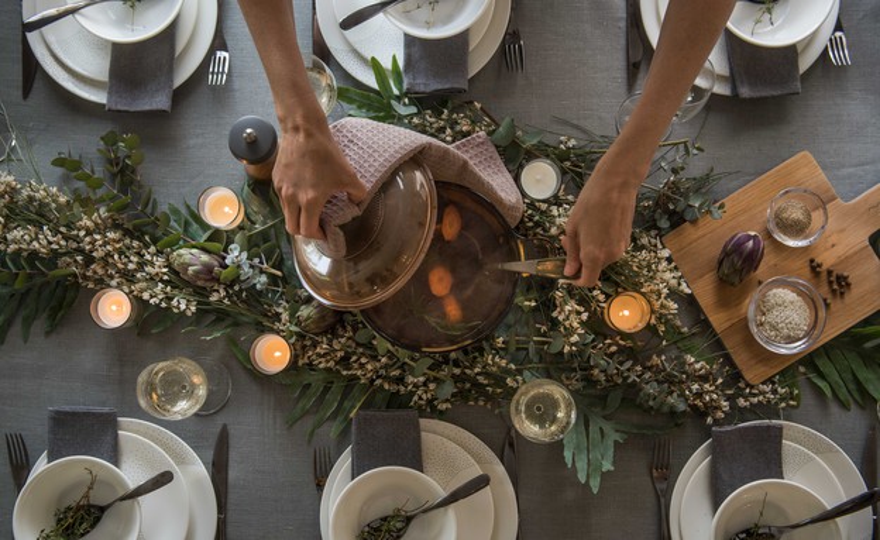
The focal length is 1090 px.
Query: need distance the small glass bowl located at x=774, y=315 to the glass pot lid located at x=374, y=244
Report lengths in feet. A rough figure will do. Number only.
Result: 2
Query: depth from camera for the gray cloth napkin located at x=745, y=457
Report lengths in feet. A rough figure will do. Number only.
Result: 5
